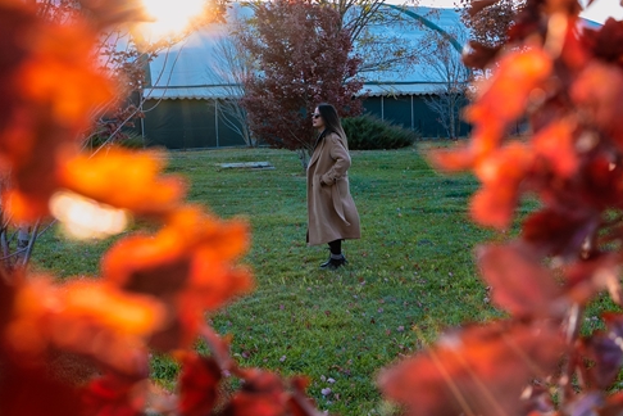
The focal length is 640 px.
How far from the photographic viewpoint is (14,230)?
509 cm

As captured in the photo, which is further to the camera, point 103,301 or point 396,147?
point 396,147

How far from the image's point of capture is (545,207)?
622mm

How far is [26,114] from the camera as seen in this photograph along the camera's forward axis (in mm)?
407

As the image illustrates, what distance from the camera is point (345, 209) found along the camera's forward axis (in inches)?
304

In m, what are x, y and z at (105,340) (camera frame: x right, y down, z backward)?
(-0.16, 0.10, -0.49)

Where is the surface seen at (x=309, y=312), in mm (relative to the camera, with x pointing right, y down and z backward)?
(-22, 953, -5961)

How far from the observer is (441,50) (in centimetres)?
2307

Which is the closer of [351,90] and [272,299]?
[272,299]

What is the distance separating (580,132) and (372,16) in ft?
57.6

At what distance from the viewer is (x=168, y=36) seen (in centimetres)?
795

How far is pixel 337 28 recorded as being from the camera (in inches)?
604

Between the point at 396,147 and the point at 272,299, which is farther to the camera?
the point at 396,147

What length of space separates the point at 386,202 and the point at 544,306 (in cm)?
1203

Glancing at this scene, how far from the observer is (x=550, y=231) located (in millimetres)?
601

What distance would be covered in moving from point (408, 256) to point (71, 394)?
25.7ft

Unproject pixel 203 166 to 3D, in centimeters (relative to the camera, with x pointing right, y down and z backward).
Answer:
(-329, -128, -1935)

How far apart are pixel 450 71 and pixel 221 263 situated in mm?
24477

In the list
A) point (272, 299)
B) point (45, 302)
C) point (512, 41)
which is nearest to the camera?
point (45, 302)

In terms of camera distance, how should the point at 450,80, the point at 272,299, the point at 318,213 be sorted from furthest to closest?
the point at 450,80 → the point at 318,213 → the point at 272,299

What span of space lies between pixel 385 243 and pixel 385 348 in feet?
12.7

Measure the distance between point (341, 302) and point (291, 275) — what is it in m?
1.17

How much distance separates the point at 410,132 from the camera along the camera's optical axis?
25175 millimetres
